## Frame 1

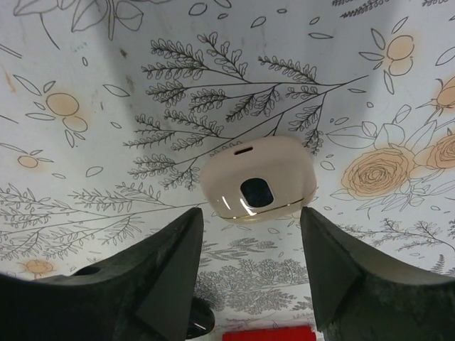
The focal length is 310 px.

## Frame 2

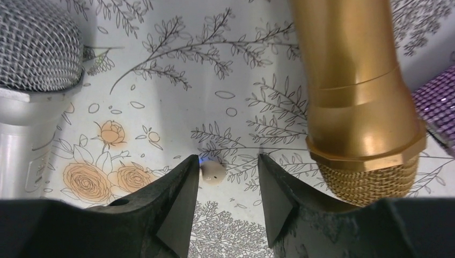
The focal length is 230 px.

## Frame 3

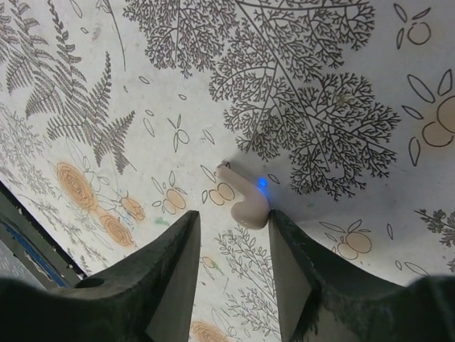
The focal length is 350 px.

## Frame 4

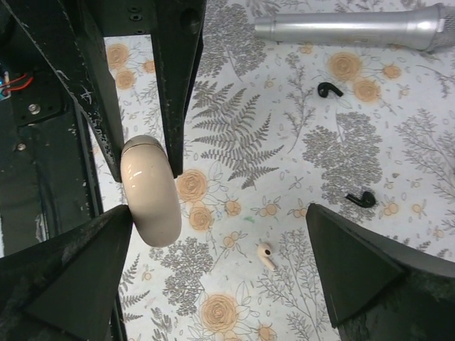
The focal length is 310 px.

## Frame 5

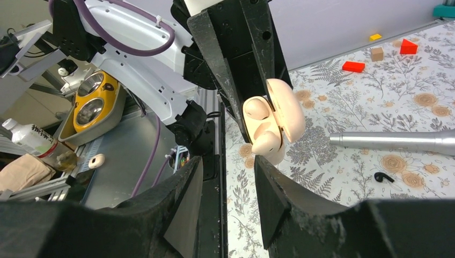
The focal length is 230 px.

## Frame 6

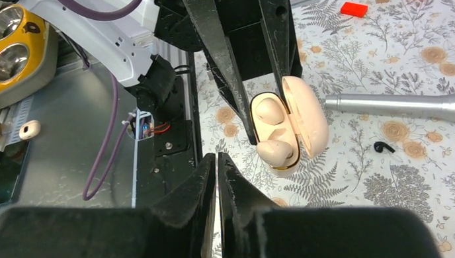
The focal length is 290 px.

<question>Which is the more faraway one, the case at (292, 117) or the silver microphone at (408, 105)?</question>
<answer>The silver microphone</answer>
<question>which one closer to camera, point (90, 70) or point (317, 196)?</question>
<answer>Point (317, 196)</answer>
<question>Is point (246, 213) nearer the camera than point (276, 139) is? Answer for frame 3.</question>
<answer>No</answer>
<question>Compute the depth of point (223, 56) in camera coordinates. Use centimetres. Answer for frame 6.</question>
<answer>20.0 centimeters</answer>
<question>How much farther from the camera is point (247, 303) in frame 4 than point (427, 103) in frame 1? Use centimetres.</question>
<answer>20.0 centimeters</answer>
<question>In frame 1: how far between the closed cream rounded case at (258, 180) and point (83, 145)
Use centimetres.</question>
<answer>8.4 centimeters</answer>
